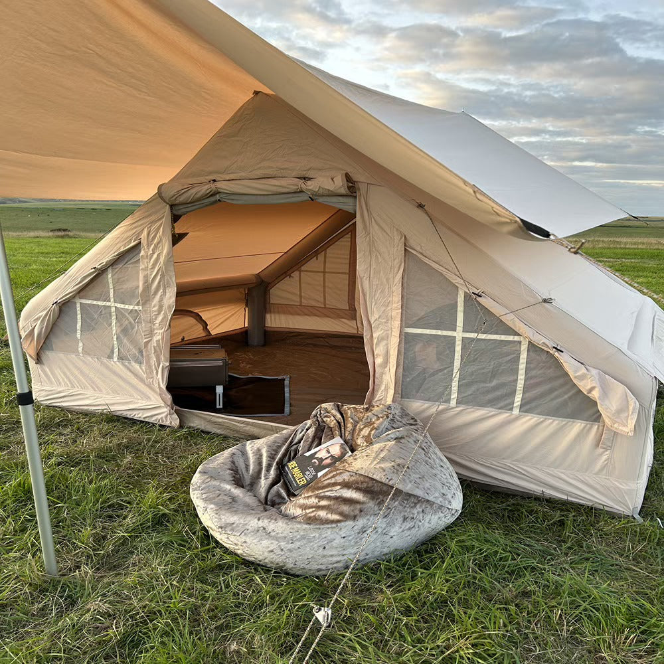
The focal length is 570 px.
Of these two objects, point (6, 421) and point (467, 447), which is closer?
point (467, 447)

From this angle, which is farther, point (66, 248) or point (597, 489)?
point (66, 248)

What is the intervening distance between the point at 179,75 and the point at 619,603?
2.91 m

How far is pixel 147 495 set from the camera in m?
2.59

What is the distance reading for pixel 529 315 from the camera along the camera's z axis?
8.58 feet

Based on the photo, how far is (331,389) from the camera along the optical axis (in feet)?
13.7

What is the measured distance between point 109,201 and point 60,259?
289 inches

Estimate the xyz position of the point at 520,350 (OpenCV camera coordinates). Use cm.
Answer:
(88, 9, 265)

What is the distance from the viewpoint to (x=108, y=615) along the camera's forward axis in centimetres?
189

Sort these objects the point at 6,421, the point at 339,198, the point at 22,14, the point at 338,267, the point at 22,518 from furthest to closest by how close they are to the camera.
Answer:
the point at 338,267 > the point at 6,421 > the point at 339,198 > the point at 22,518 > the point at 22,14

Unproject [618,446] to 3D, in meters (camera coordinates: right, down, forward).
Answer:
(1.26, 0.51, 2.49)

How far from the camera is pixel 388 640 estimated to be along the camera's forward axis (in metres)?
1.80

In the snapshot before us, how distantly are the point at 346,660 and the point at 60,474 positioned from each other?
176 cm

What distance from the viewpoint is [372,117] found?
86.9 inches

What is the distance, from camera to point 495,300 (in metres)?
2.66

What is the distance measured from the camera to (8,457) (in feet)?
9.89

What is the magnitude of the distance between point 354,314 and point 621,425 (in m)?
3.35

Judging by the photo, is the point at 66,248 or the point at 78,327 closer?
the point at 78,327

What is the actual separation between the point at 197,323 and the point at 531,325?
3.45m

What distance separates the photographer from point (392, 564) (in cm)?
211

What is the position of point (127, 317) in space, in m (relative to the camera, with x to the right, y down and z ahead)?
(-1.24, -0.09, 3.42)

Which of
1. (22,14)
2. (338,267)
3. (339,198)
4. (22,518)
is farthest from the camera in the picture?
(338,267)

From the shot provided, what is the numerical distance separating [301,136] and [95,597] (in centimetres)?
233
